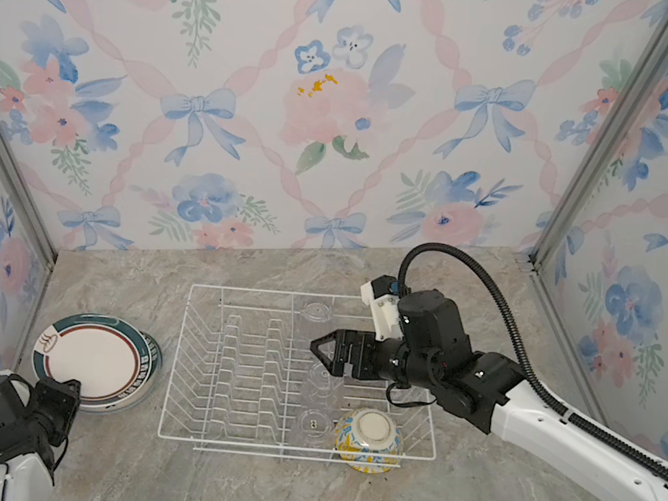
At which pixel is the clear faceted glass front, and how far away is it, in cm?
(314, 425), 83.7 cm
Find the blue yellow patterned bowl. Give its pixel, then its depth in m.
(369, 440), 0.859 m
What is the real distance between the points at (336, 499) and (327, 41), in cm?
78.5
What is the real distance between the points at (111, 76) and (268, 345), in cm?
57.1
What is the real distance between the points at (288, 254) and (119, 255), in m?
0.405
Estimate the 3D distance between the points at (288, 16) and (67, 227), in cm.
67.7
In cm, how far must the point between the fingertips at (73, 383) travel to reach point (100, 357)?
8.2
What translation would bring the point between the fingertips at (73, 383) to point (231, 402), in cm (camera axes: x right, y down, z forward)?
26.7, 4.7, 8.2
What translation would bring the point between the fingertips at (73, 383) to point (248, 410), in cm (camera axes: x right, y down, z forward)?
30.1, 6.3, 8.5
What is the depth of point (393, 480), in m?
0.887
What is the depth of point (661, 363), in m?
0.885
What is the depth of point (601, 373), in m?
1.046
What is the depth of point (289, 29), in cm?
87.1
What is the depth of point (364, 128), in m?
1.010
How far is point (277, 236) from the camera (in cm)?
122.2
